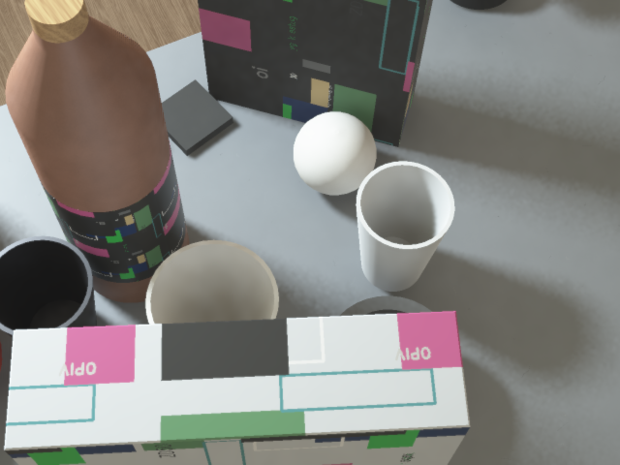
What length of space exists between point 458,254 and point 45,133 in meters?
0.367

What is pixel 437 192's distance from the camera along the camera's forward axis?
0.740m

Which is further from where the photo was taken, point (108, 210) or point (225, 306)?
point (225, 306)

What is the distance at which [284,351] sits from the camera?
471mm

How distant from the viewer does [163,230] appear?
715 mm

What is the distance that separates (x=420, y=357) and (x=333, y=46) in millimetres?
351

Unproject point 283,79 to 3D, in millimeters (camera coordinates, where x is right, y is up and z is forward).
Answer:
(-21, 123, 818)

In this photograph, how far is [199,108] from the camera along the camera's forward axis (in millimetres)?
860

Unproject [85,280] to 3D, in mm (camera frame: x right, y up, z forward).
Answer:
(-161, -34, 734)

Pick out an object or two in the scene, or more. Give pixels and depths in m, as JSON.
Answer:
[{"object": "tile", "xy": [194, 117], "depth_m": 0.856}, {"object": "cup", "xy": [39, 287], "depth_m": 0.765}, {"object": "bottle", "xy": [98, 144], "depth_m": 0.583}]

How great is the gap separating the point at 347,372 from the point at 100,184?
0.759 ft

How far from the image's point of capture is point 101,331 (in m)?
0.473

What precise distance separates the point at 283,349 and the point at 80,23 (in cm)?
20.7

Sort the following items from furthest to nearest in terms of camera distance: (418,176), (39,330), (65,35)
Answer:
(418,176), (65,35), (39,330)

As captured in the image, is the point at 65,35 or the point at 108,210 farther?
the point at 108,210

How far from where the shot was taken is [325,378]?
1.526 ft

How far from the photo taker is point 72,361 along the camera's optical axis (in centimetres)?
46.6

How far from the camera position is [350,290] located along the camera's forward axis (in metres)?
0.801
